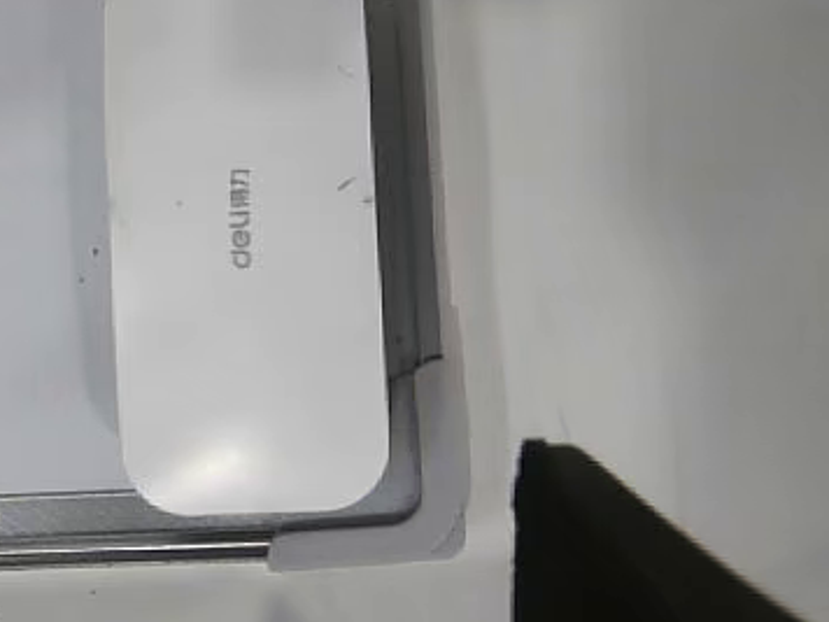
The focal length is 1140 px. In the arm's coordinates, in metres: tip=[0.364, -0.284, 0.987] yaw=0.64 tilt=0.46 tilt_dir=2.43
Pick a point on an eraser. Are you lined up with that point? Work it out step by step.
Eraser: pixel (245, 304)
Where the gripper would land: (292, 404)
Offset right in the image ~ -0.011 m
Offset up in the image ~ 0.024 m
Image right, in the arm's axes = (cos(yaw), sin(yaw)) = (cos(0.64), sin(0.64)) = (0.802, 0.597)
Image up, in the arm's axes = (-sin(yaw), cos(yaw)) = (-0.597, 0.802)
Move = offset right * image right + offset up * image up = -0.011 * (0.802, 0.597) + 0.024 * (-0.597, 0.802) = (-0.023, 0.013) m
Goal = tip + move = (0.364, -0.284) + (-0.023, 0.013) = (0.341, -0.271) m
Length of the move = sqrt((-0.023)**2 + 0.013**2) = 0.026 m
Lined up (within 0.02 m)? 0.026 >= 0.02, so no
